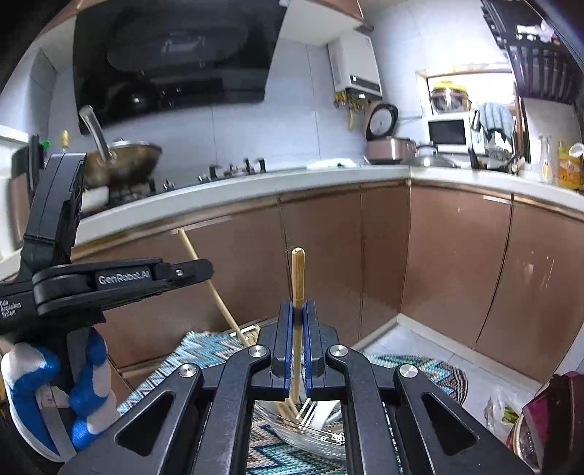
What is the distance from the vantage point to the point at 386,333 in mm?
1040

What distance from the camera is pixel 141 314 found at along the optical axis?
42.6cm

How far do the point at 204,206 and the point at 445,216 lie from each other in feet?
2.687

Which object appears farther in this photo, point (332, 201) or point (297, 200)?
point (332, 201)

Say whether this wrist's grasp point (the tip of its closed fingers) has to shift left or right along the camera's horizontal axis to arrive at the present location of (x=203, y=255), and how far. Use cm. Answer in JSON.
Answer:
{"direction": "left", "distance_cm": 21.4}

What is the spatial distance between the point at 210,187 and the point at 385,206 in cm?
61.2

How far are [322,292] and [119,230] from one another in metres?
0.595

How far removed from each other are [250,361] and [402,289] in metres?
1.083

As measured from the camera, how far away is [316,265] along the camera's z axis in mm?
669

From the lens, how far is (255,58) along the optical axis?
0.703 m

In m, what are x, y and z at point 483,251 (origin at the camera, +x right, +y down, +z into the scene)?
(0.676, 0.008, 0.610)

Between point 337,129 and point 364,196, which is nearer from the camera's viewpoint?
point 364,196

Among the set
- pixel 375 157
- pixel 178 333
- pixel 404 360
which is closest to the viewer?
pixel 404 360

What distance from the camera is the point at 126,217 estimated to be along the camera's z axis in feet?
1.183

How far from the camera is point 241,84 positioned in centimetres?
80.0

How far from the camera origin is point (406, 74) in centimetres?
104.3

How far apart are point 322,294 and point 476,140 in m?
1.160

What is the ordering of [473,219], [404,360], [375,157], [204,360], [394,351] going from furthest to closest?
[375,157]
[394,351]
[473,219]
[204,360]
[404,360]

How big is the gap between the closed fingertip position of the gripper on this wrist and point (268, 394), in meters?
0.066

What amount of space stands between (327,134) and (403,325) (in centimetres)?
115.5

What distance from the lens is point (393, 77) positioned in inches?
44.17

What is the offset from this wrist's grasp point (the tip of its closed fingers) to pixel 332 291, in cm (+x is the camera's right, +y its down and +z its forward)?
(11.6, 10.2, 60.5)

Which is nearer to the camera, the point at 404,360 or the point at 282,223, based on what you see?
the point at 404,360

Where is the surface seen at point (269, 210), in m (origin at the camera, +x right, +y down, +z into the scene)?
(-0.067, -0.094, 0.543)

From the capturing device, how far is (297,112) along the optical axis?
1.084 metres

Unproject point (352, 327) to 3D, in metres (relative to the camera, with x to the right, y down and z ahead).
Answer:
(0.225, 0.318, 0.859)

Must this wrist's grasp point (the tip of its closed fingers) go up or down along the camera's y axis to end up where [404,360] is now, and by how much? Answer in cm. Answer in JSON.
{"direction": "down", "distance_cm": 17.6}
